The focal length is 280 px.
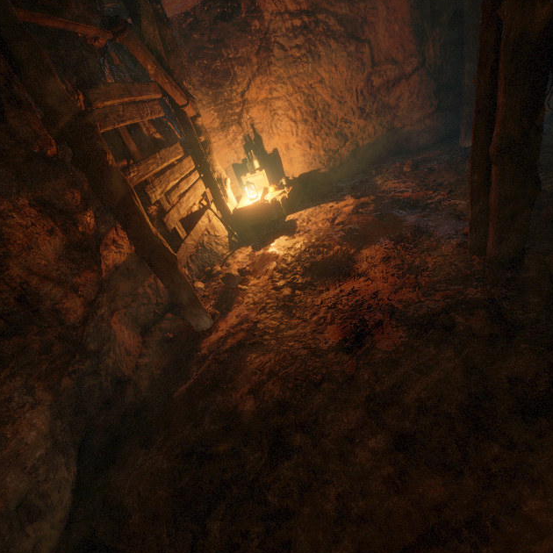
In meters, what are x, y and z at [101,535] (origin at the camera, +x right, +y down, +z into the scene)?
(-1.54, 2.27, 2.46)

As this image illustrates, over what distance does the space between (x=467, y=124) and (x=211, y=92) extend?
6.11m

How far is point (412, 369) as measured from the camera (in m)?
2.63

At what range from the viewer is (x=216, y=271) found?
555cm

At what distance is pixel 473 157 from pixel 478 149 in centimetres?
9

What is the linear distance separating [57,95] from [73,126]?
0.28 meters

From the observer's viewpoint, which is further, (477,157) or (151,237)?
(151,237)

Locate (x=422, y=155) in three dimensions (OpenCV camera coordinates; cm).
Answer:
(376, -310, 723)

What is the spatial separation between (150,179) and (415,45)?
20.3 ft

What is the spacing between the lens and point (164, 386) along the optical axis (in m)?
3.69

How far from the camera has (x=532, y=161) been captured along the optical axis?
8.74 ft

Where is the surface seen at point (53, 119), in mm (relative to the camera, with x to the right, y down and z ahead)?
(-2191, -1543, 2759)

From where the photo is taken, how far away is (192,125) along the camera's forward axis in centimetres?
565

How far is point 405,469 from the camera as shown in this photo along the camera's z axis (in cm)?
213

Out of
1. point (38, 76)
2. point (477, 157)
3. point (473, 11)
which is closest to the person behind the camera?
point (38, 76)

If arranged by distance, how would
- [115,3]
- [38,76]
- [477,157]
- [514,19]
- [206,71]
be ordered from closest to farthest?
1. [514,19]
2. [38,76]
3. [477,157]
4. [115,3]
5. [206,71]

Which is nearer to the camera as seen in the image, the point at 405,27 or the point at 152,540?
the point at 152,540

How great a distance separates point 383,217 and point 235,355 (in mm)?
3592

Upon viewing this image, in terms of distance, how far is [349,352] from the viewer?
311cm

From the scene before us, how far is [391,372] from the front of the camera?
2693 millimetres

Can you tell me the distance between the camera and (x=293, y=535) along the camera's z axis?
2.00 meters

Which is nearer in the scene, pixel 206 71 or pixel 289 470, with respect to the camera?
pixel 289 470

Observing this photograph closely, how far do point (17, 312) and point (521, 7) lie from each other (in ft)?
16.2
